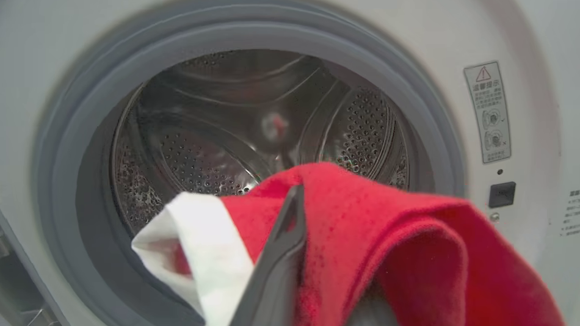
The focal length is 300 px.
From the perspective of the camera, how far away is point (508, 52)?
0.174 m

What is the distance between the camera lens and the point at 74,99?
0.199 metres

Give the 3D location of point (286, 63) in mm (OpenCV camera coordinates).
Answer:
(-4, -163, 494)

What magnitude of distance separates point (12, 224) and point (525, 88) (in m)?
0.372

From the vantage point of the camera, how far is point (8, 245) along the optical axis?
0.227 metres

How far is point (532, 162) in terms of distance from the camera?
0.693 ft

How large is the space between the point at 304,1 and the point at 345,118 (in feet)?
1.247

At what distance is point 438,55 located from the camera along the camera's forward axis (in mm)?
182

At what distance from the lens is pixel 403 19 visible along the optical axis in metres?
0.172

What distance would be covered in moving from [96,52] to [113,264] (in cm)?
17.8

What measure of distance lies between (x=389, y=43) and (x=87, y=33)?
177mm

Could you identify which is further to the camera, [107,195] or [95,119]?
[107,195]

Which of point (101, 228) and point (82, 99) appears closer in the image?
point (82, 99)

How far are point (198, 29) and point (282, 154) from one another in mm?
389

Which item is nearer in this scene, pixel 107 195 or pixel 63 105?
pixel 63 105

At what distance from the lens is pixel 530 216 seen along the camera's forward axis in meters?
0.228

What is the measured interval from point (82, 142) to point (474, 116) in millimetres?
271

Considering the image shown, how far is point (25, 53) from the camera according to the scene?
0.182 metres

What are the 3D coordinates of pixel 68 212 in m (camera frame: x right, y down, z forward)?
(-0.158, 0.035, 0.225)

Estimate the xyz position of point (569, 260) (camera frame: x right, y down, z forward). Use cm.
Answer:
(24.3, 8.6, 23.0)

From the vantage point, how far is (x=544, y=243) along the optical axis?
225 mm
